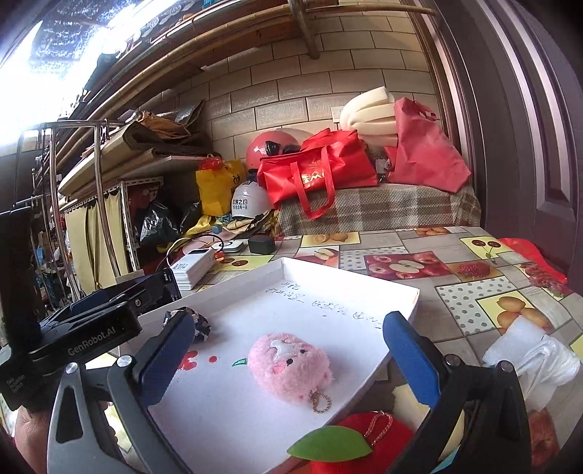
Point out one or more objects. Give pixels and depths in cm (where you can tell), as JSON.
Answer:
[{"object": "red apple plush", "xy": [357, 427], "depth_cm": 9.8}, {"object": "pink plush toy", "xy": [290, 368], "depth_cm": 15.7}, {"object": "cloth", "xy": [199, 325]}, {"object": "tray", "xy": [328, 292], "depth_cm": 33.4}]

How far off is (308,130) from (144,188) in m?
0.898

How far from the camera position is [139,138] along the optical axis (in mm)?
639

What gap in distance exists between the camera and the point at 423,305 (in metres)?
0.265

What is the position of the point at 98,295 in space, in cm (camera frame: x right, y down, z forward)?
(-20.7, 5.2, 17.5)

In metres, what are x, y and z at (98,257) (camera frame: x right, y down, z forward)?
(-1.190, 0.061, 1.028)

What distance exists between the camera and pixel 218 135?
43.18 inches

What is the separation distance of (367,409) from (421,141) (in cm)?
75.0

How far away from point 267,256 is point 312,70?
983mm

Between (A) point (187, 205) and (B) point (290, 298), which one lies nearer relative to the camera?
(B) point (290, 298)

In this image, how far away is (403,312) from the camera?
248 mm

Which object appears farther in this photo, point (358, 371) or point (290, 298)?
point (290, 298)

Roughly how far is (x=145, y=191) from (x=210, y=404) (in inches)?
46.21

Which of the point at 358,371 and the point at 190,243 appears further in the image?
the point at 190,243

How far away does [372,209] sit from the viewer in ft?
2.284

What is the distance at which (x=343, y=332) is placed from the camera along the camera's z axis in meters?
0.246

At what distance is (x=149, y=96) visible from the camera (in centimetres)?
104.5

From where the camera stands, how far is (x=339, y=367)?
195mm
